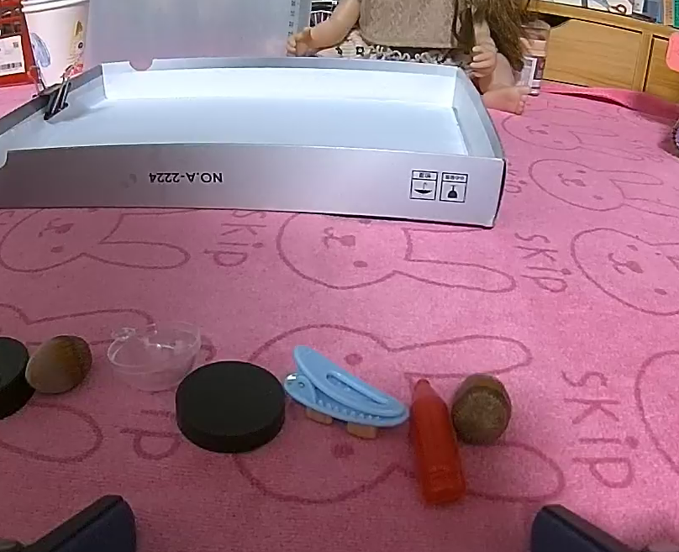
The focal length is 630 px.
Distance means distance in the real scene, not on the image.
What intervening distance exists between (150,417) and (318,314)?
2.95 inches

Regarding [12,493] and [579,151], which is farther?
[579,151]

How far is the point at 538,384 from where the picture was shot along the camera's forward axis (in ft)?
0.657

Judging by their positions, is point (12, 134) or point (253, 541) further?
point (12, 134)

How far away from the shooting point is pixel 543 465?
0.169 meters

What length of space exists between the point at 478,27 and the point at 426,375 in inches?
15.62

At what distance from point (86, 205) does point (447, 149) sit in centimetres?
21.8

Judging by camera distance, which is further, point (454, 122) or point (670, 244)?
point (454, 122)

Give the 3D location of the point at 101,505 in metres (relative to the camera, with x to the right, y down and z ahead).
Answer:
(-0.050, 0.047, 0.118)

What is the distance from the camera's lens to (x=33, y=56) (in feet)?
1.958

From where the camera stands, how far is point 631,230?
310 millimetres

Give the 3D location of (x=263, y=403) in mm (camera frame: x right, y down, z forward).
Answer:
(-22, 37, 178)

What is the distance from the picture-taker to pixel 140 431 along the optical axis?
17.5 cm

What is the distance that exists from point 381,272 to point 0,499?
0.553 feet

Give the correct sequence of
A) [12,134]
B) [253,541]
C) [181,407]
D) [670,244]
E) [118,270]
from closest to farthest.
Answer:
[253,541], [181,407], [118,270], [670,244], [12,134]

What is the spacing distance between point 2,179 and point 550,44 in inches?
19.83

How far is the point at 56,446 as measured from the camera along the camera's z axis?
16.8 centimetres

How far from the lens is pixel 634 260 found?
0.282m

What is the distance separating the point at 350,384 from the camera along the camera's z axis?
18.2 centimetres

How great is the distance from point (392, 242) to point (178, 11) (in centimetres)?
39.2

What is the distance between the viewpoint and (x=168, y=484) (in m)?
0.159

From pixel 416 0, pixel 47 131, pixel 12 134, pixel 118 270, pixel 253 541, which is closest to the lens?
pixel 253 541

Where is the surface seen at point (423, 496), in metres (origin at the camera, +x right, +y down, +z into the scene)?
(0.023, 0.058, 0.158)
